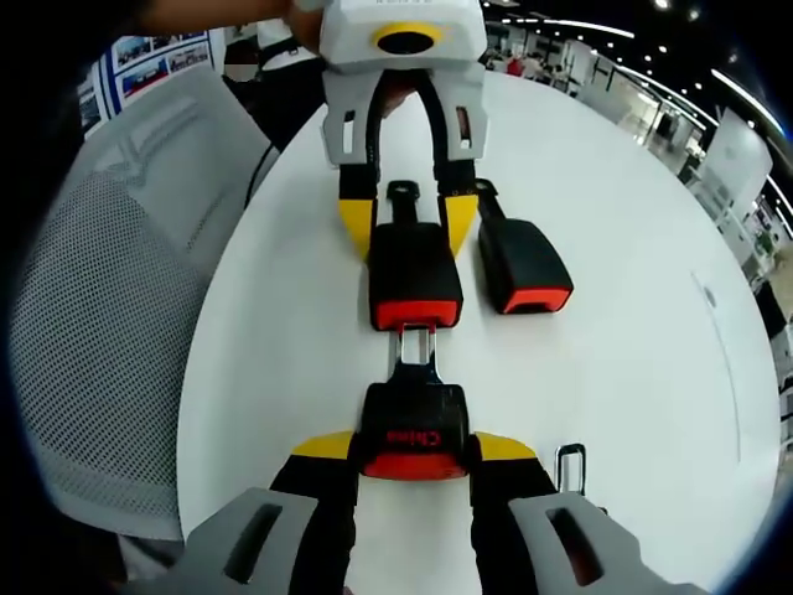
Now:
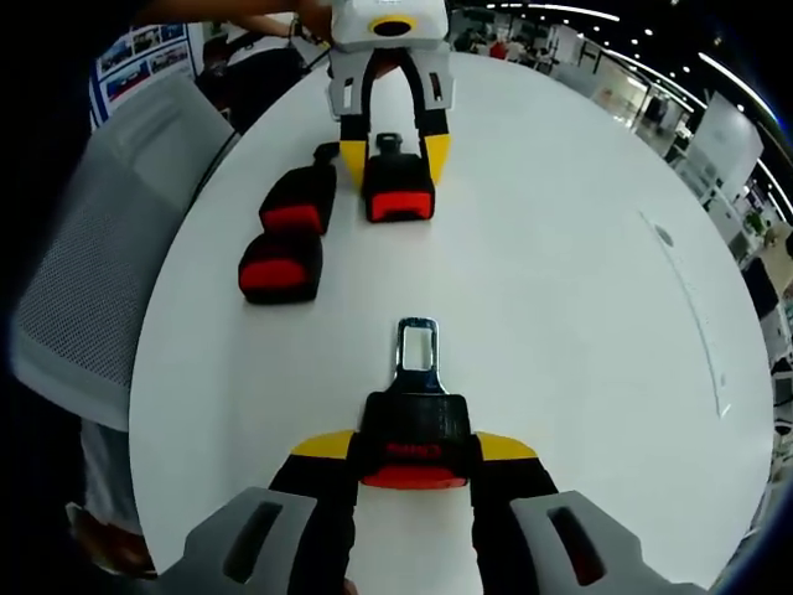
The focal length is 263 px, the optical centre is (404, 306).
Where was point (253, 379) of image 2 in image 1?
[378, 516]
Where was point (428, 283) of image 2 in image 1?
[560, 392]
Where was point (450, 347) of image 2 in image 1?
[579, 457]
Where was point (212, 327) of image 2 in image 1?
hidden
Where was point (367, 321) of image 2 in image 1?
hidden
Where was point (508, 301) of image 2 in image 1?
[619, 402]
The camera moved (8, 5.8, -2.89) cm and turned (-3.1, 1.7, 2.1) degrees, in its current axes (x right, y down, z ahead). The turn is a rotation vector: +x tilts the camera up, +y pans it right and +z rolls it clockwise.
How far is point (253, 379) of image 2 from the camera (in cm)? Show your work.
Match in image 1: (378, 516)
Lens distortion: too large to triangulate
Depth by eye ~ 13.8 cm
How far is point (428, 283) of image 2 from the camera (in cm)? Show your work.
Match in image 1: (560, 392)
Lens distortion: too large to triangulate
Depth by eye ~ 17.2 cm
